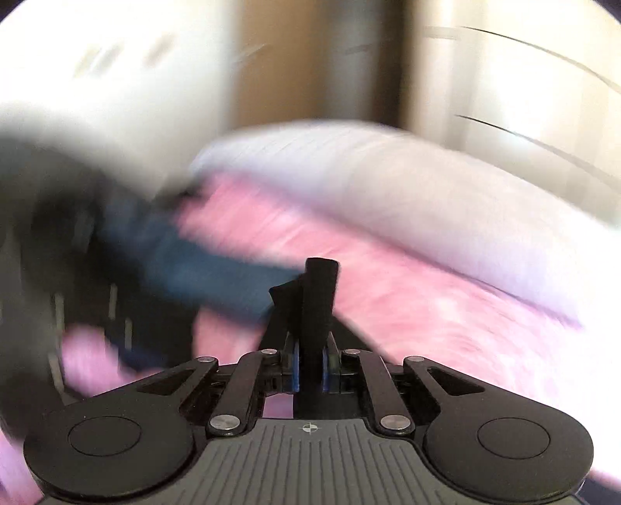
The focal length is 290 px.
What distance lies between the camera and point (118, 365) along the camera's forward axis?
0.27 m

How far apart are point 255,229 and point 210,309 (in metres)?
0.23

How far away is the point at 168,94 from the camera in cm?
120.0

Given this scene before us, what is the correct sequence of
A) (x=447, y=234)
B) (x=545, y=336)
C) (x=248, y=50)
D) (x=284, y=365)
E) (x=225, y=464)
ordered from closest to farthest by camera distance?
(x=225, y=464)
(x=284, y=365)
(x=545, y=336)
(x=447, y=234)
(x=248, y=50)

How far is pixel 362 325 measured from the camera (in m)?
0.36

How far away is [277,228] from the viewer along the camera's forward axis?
540mm

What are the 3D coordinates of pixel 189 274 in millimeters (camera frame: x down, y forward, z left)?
(9, 376, 162)

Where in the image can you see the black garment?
[318,299]

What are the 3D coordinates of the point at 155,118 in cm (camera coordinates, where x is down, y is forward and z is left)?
(-79.4, 122.1, 80.3)

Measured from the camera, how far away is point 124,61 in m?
0.91

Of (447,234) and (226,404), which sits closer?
(226,404)

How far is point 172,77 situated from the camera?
1163 mm

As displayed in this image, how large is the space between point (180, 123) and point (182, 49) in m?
0.45

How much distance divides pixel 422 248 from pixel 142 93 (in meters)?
1.49

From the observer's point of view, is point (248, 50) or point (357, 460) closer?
point (357, 460)

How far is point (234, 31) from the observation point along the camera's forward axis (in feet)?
3.84

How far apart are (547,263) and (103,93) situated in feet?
5.64

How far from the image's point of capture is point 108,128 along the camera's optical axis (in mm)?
1040
